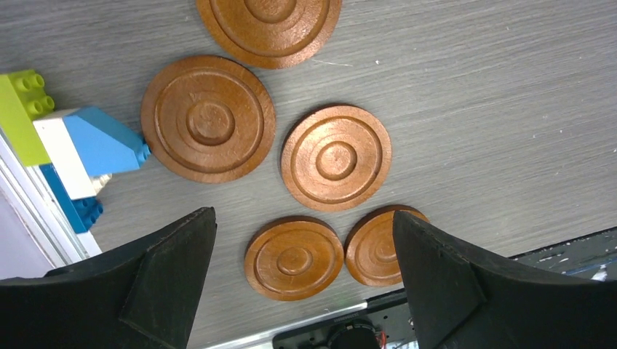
<question>What's the depth of the wood coasters at (336, 158) in this frame?</question>
<answer>305 millimetres</answer>
<question>How far is pixel (423, 89) from where the picture was taken?</question>
<answer>298 millimetres</answer>
<question>What's the range from the camera to pixel (46, 209)?</question>
<answer>307 millimetres</answer>
<question>Estimate how far from the lens pixel (60, 45) is.</question>
<answer>228 millimetres</answer>
<question>Which of these is closer to the viewer: pixel (382, 207) or pixel (190, 234)?</question>
<answer>pixel (190, 234)</answer>
<question>Estimate the distance between the camera and pixel (134, 153).</question>
<answer>241 millimetres</answer>
<question>Camera-to-pixel (180, 288) range?</question>
<answer>107 millimetres</answer>
